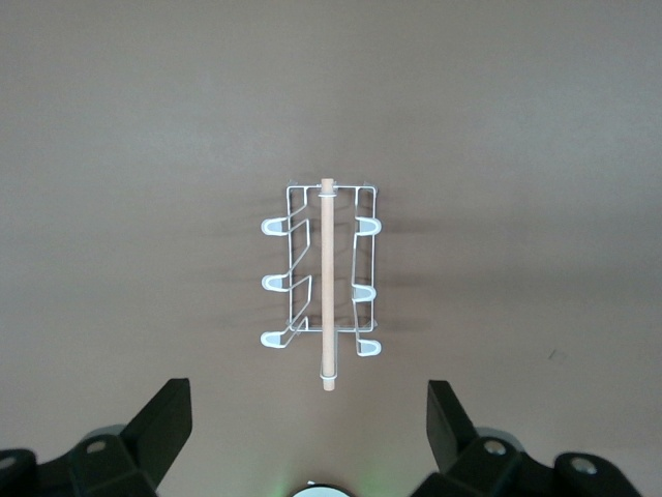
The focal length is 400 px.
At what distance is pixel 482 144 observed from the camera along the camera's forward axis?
1.934 ft

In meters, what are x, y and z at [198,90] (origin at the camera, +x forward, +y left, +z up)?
(0.586, 0.200, 0.238)

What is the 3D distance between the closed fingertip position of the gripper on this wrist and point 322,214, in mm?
296

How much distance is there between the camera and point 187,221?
62.3 centimetres

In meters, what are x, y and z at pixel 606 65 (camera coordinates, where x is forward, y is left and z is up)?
(0.565, -0.387, 0.266)

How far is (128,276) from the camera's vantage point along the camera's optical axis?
644 mm

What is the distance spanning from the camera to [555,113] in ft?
1.90

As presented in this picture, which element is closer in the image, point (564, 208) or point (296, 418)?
point (564, 208)

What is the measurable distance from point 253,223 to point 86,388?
417 mm

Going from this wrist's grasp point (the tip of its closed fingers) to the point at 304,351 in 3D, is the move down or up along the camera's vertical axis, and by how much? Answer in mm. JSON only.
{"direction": "down", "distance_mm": 100}

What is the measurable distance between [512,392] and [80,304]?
2.400 feet

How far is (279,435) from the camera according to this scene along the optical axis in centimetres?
69.2

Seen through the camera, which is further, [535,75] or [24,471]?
[535,75]

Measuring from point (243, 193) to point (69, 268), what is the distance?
12.35 inches

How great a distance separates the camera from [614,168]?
0.59 m

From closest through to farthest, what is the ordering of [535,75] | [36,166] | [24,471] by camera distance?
1. [24,471]
2. [535,75]
3. [36,166]

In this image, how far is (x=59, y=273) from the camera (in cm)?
64.5

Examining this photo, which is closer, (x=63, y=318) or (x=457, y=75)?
(x=457, y=75)

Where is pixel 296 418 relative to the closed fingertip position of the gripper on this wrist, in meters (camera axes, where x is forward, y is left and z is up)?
(0.521, 0.055, -0.222)

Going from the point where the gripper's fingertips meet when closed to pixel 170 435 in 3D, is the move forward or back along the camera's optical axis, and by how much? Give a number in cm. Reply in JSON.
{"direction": "back", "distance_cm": 3.2}

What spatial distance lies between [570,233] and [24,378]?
0.93 meters

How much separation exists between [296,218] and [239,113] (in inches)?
6.94

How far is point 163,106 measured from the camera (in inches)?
23.27

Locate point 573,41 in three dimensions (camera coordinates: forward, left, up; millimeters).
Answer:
(560, -337, 297)

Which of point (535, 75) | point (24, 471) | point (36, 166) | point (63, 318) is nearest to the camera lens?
point (24, 471)

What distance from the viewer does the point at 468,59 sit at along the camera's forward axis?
0.57 m

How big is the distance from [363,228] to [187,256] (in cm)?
31.1
